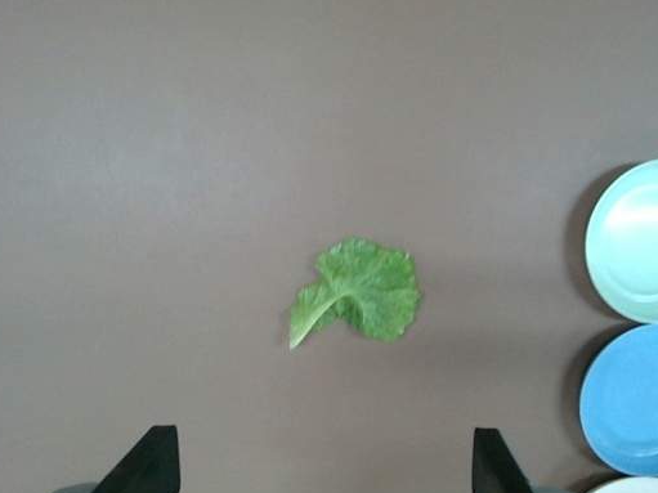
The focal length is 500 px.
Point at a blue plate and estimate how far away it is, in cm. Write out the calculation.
Location: (657, 390)
Edge pixels: (656, 325), (656, 475)
Span in pixels = 475 - 325 = 150 px
Real span ≈ 19.6 cm
Depth = focal length × real span / span in pixels = 500 × 19.6 / 150 = 65.3 cm
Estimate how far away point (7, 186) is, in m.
0.562
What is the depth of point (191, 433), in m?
0.605
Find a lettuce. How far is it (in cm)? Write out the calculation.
Location: (366, 288)
Edge pixels: (297, 295), (416, 286)
Span in pixels = √((416 - 297)² + (295 - 286)²) = 119 px
Real span ≈ 14.2 cm
Depth = focal length × real span / span in pixels = 500 × 14.2 / 119 = 59.7 cm
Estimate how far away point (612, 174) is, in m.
0.610
